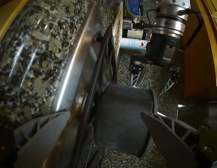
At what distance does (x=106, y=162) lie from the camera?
571 mm

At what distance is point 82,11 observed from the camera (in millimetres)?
137

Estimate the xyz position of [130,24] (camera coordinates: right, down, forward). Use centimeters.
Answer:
(13.5, -35.8, 60.4)

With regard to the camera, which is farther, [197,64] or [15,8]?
[197,64]

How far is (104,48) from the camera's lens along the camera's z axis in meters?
0.167

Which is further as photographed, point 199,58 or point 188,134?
point 199,58

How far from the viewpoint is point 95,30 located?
0.183 meters

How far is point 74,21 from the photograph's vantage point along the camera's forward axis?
0.124 metres

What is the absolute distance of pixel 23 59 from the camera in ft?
0.241

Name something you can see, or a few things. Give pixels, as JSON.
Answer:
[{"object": "long silver pot handle", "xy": [142, 76]}]

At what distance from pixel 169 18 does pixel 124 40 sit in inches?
17.33

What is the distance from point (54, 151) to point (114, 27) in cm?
32.2

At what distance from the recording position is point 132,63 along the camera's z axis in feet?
0.860

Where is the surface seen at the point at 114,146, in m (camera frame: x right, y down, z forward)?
(0.012, 0.116, 0.184)

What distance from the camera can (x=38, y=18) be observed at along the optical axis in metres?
0.081

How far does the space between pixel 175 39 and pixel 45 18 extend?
0.811 ft

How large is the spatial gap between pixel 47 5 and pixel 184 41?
91.1cm

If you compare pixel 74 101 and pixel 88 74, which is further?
pixel 88 74
